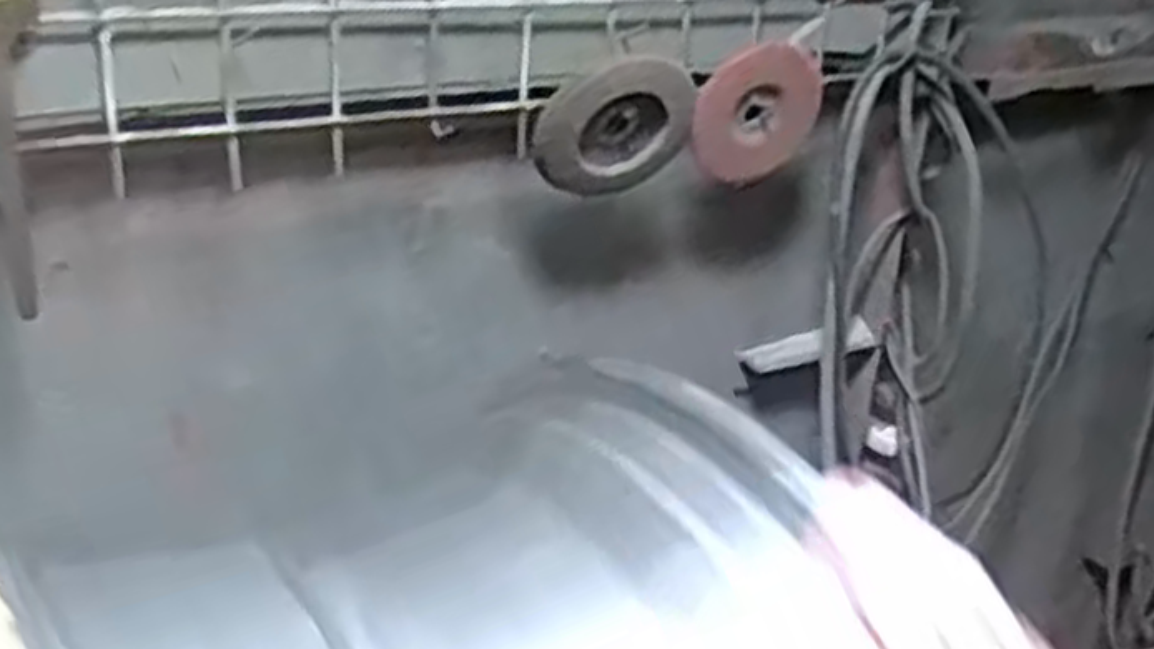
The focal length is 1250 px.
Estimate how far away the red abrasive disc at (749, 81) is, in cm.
75.9
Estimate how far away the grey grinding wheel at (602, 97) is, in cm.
69.8
